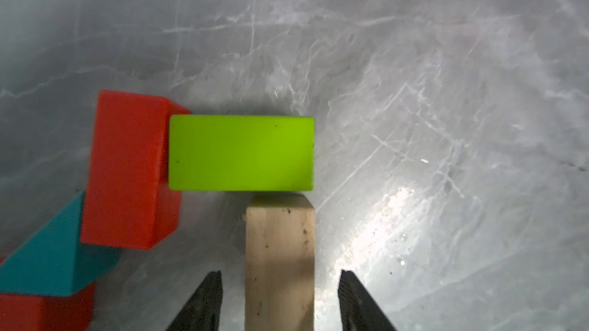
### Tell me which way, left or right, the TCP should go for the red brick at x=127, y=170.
left

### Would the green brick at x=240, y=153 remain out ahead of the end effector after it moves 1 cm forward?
yes

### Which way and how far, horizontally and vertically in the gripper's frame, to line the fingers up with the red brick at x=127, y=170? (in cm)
6.5 cm left, then 3.6 cm up

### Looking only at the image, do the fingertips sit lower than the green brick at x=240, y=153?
yes

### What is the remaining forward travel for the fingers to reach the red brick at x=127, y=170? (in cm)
about 2.1 cm

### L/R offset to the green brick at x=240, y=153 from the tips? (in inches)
0.8 in left

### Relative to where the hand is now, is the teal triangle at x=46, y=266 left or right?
left

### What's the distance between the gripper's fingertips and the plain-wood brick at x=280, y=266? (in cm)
about 1.1 cm

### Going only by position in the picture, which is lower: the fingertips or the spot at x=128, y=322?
the spot at x=128, y=322

